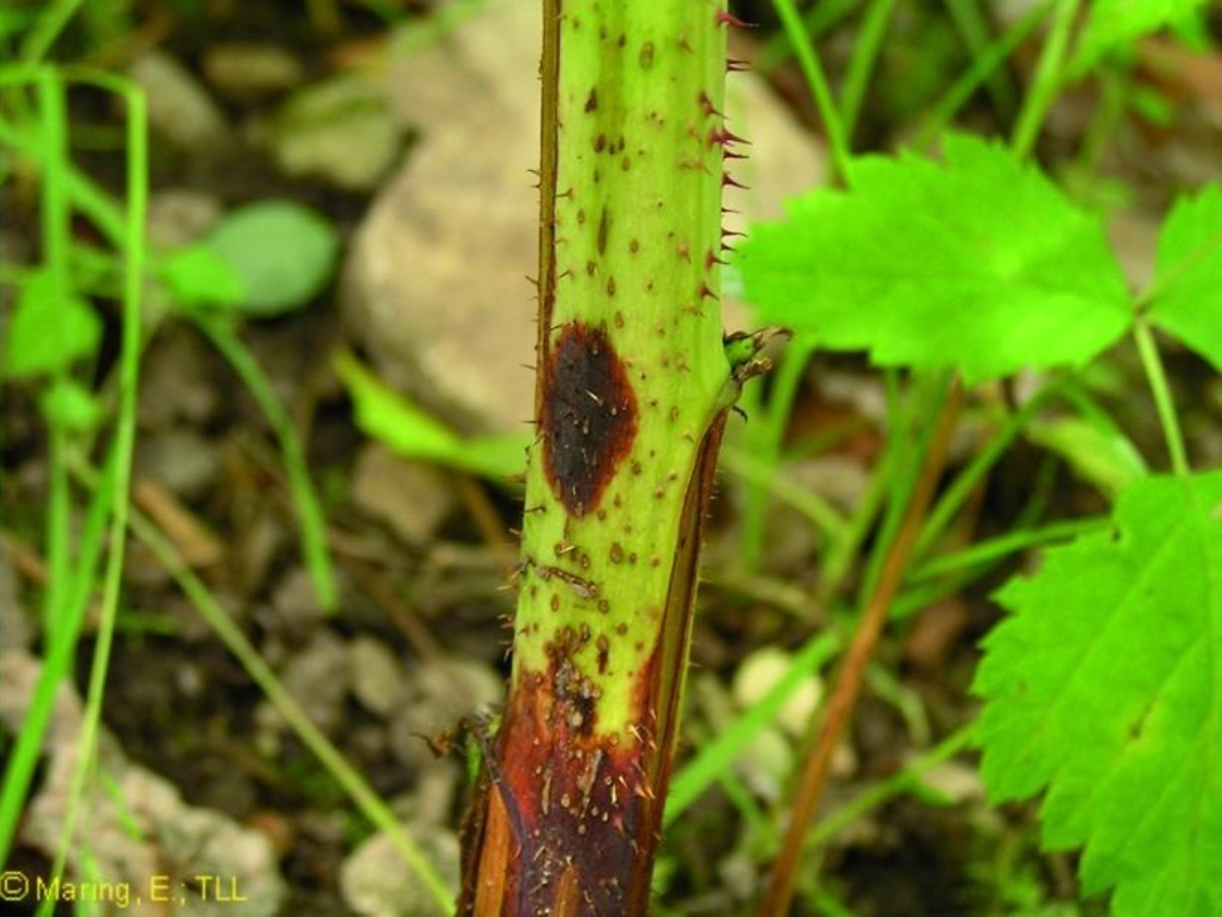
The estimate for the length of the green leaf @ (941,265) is 2.7 cm.
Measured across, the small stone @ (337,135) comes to 1.4 cm.
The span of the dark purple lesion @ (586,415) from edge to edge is 0.6 cm.
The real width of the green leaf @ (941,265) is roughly 1.6 cm.
